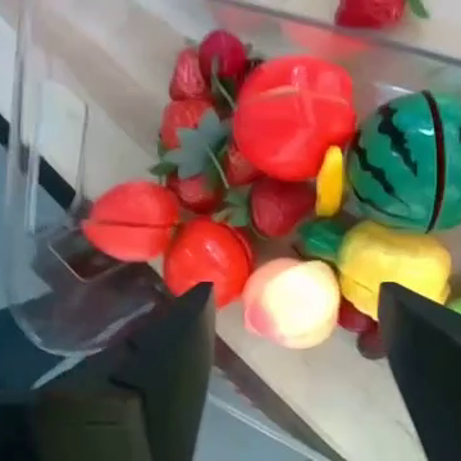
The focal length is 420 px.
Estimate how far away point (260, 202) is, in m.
0.22
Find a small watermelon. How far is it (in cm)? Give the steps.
Location: (424, 144)
Endpoints: (409, 229), (436, 92)
Span in the image = sqrt((436 - 409)^2 + (229 - 92)^2) = 140 px
Physical span ≈ 5.4 cm
Distance from the camera = focal length * physical span / span in the image = 420 * 5.4 / 140 = 16.2 cm
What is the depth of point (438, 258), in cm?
18.8
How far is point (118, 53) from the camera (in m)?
0.27
